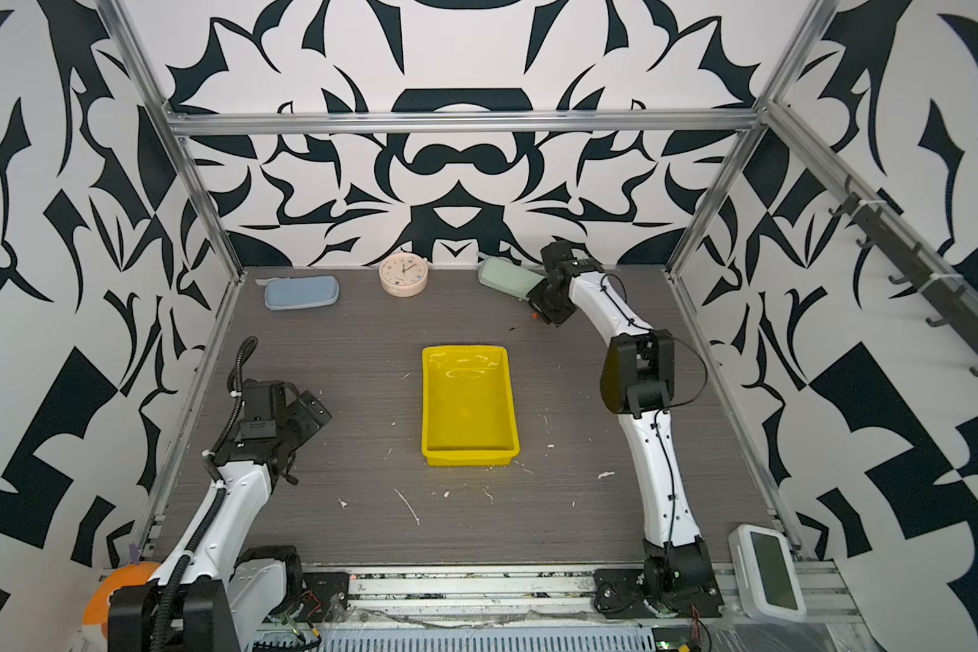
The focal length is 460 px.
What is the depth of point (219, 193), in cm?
109.7
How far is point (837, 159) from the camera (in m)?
0.775
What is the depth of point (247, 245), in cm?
122.1
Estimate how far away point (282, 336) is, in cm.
110.3
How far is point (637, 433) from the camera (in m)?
0.700
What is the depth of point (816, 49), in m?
0.824
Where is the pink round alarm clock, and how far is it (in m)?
(402, 275), 1.184 m
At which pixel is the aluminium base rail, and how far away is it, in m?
(827, 595), 0.766 m
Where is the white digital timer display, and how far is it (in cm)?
(767, 578), 73.0 cm
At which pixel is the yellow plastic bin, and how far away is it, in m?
(470, 418), 0.959 m
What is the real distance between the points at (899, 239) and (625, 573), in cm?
64.2
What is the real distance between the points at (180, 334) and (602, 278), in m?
0.896
